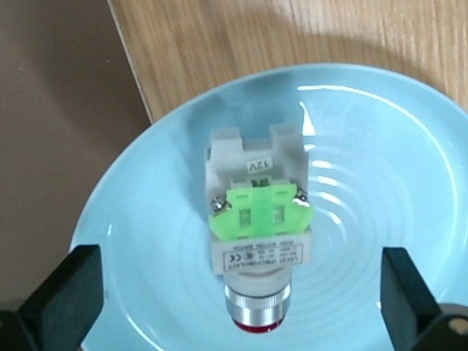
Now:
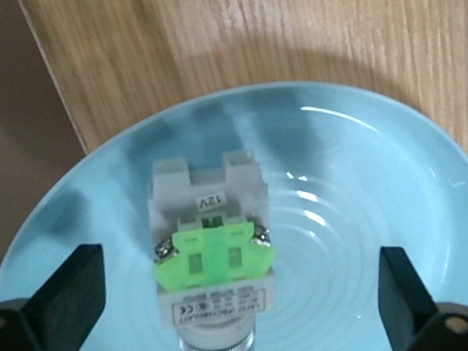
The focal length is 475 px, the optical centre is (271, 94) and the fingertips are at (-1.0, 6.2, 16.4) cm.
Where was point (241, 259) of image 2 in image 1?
[284, 216]
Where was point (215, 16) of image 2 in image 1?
[267, 5]
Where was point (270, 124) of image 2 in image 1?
[311, 101]
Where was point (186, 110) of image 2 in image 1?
[238, 87]
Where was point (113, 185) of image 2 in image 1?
[173, 151]
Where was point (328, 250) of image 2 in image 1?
[356, 219]
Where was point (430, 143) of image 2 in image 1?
[454, 125]
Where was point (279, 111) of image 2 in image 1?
[319, 90]
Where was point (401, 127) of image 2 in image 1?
[428, 109]
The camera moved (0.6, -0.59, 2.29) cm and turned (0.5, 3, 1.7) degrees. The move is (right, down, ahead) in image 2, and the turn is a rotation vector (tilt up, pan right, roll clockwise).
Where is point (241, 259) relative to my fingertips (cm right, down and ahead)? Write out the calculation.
Same point in image 1: (284, 216)
Lens distortion: small
Without the rotation = (284, 216) rotated by (-0.5, -3, -1.7) degrees = (263, 220)
Shift in y = 220 − 259 = -39 px
Pixels from centre = 220 − 94 = 126 px
Depth = (focal length × move down − pixels from centre × move ahead) ÷ shift = (475 × (-0.59) − 126 × 2.29) ÷ (-39) = (-280.25 − 288.54) ÷ (-39) = -568.79 ÷ (-39) = 14.6 cm
Right of the camera = (x − centre x) × depth ÷ focal length = (241 − 271) × 14.6 ÷ 475 = -0.9 cm
Down from the camera = (y − centre y) × depth ÷ focal length = (259 − 94) × 14.6 ÷ 475 = 5.1 cm
Offset = (right, down, depth) − fingertips = (-0.9, 5.1, 14.6) − (-1.0, 6.2, 16.4) = (0.1, -1.1, -1.8) cm
Between the fingers? maybe
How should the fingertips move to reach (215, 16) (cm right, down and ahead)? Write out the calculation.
Same point in image 1: (267, 5)
Lens distortion: small
Without the rotation = (267, 5) rotated by (-0.5, -3, -1.7) degrees = (240, 10)
Shift in x = 240 − 215 = 25 px
Pixels from centre = 240 − 271 = -31 px
Depth = (focal length × move right − pixels from centre × move ahead) ÷ shift = (475 × 0.6 − (-31) × 2.29) ÷ 25 = (285 − (-70.99)) ÷ 25 = 355.99 ÷ 25 = 14.2 cm
Right of the camera = (x − centre x) × depth ÷ focal length = (215 − 271) × 14.2 ÷ 475 = -1.7 cm
Down from the camera = (y − centre y) × depth ÷ focal length = (16 − 94) × 14.2 ÷ 475 = -2.3 cm
Offset = (right, down, depth) − fingertips = (-1.7, -2.3, 14.2) − (-1.0, 6.2, 16.4) = (-0.7, -8.5, -2.2) cm
Between the fingers? no
